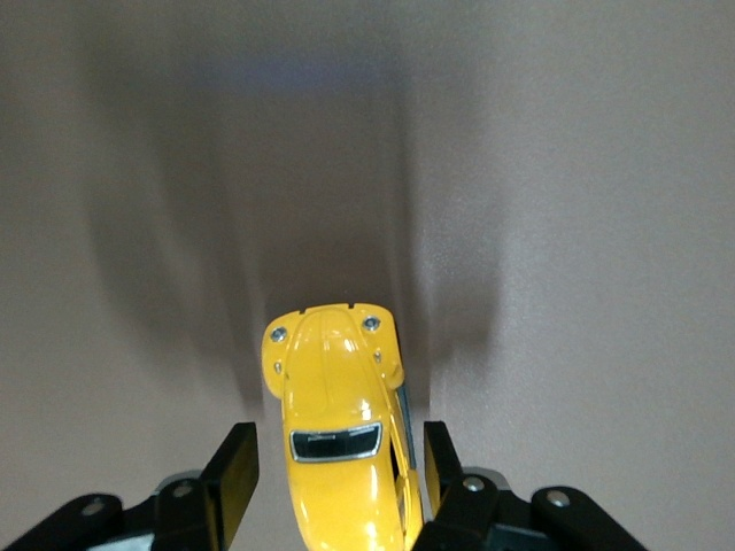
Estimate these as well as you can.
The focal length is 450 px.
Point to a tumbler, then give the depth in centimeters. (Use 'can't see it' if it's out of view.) can't see it
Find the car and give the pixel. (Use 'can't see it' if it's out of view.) x=338, y=442
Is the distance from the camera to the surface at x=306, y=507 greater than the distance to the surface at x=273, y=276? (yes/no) No
